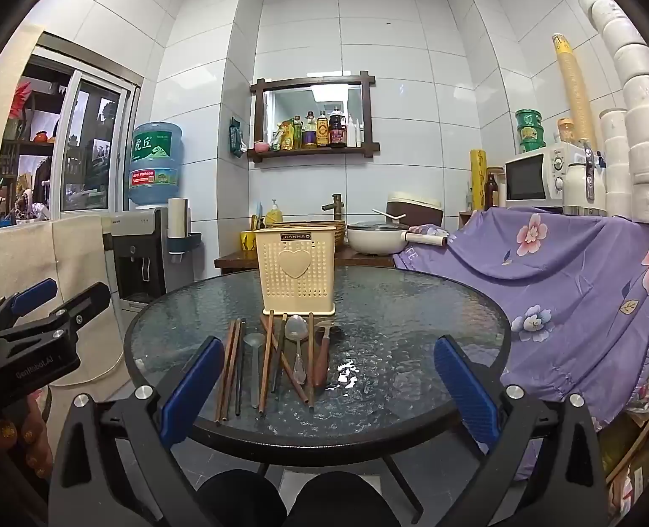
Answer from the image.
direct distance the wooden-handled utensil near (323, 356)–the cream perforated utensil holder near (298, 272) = 185 millimetres
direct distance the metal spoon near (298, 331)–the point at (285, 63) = 1727 millimetres
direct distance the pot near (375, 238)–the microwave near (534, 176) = 760 millimetres
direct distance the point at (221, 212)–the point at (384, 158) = 957 millimetres
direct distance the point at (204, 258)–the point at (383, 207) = 1022 millimetres
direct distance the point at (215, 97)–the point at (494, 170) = 1509 millimetres
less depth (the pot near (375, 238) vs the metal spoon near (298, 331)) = the metal spoon
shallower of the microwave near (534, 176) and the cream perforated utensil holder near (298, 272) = the cream perforated utensil holder
